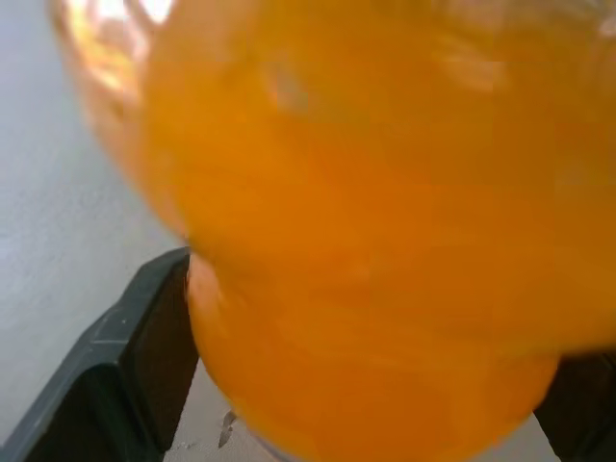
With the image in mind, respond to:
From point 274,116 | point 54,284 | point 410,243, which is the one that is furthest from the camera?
point 54,284

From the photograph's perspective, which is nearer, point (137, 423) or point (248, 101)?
point (137, 423)

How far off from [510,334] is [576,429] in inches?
0.80

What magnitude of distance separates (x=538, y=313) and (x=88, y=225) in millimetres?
136

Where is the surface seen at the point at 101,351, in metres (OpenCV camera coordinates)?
(-0.032, 0.019, 0.059)

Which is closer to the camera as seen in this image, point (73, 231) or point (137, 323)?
point (137, 323)

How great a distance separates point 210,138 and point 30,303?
7.8cm

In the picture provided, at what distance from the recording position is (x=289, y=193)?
0.233 feet

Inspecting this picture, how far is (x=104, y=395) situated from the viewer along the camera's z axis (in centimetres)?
6.0

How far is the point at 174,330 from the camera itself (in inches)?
2.72

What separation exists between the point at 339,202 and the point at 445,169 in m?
0.020

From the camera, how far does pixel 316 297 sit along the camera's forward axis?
0.198 feet

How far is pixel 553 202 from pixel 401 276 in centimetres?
3.1

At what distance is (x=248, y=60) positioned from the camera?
9.6 centimetres

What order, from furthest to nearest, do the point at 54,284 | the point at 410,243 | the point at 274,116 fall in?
the point at 54,284
the point at 274,116
the point at 410,243

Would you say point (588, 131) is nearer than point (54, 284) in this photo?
Yes

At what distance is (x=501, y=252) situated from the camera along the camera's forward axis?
2.42 inches

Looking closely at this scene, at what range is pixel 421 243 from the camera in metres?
0.061

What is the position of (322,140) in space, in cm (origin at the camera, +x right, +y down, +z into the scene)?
(0.3, -1.8, 7.6)

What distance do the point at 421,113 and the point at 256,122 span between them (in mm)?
36

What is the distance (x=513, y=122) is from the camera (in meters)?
0.078

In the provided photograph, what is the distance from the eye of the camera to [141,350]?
0.062 metres

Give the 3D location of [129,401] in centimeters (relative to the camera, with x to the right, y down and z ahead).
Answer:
(-2.9, 2.8, 6.2)
